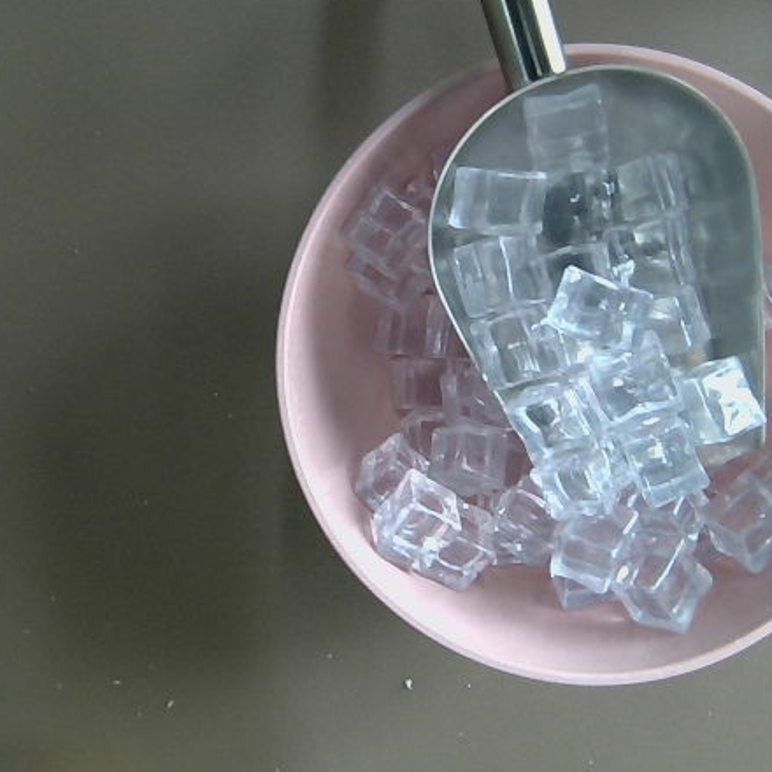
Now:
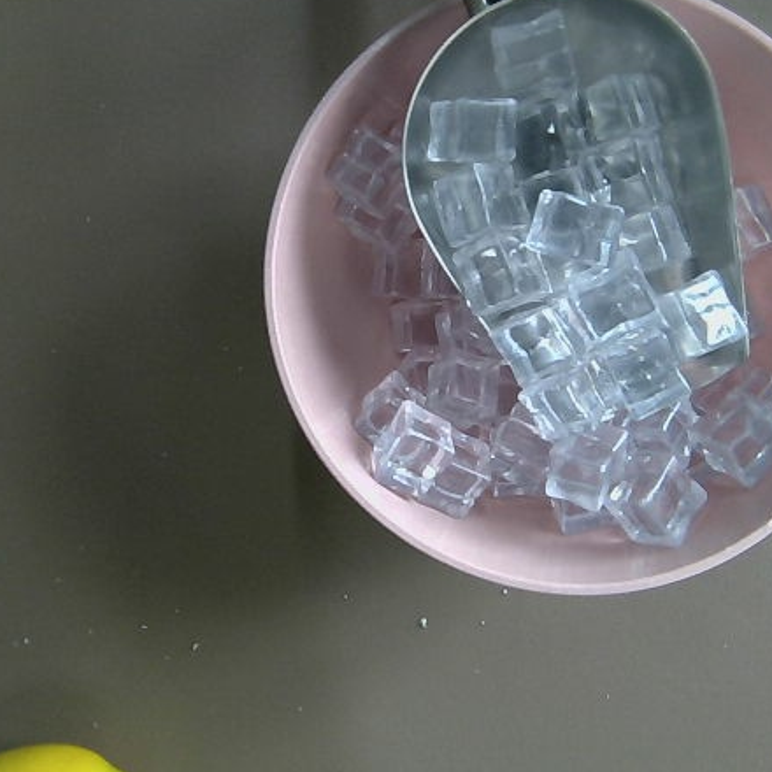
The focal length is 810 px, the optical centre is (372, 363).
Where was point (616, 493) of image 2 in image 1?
[622, 574]
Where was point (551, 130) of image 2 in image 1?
[575, 200]
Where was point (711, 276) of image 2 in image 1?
[732, 362]
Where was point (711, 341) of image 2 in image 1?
[729, 429]
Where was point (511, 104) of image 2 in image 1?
[541, 178]
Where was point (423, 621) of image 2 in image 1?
[408, 683]
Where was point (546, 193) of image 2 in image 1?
[572, 271]
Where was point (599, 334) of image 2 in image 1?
[616, 415]
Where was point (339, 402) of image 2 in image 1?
[339, 461]
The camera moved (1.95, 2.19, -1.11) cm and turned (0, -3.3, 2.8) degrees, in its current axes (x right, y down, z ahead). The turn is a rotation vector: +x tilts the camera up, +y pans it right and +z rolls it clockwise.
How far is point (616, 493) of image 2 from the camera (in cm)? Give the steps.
Match in image 1: (622, 574)
Lens distortion: small
Corrected for the turn = (622, 574) rotated by (0, 3.3, -2.8) degrees = (684, 564)
Disparity in y = 564 - 493 = 71 px
Pixels from centre = 564 - 363 = 201 px
Depth = (focal length * move down - pixels from centre * move ahead) / disparity = (810 * 2.19 - 201 * (-1.11)) / 71 = (1773.9 - (-223.11)) / 71 = 1997.01 / 71 = 28.1 cm
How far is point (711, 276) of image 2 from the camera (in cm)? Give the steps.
Match in image 1: (732, 362)
Lens distortion: small
Corrected for the turn = (732, 362) rotated by (0, 3.3, -2.8) degrees = (789, 343)
Disparity in x = 789 - 711 = 78 px
Pixels from centre = 789 - 372 = 417 px
Depth = (focal length * move right - pixels from centre * move ahead) / disparity = (810 * 1.95 - 417 * (-1.11)) / 78 = (1579.5 - (-462.87)) / 78 = 2042.37 / 78 = 26.2 cm
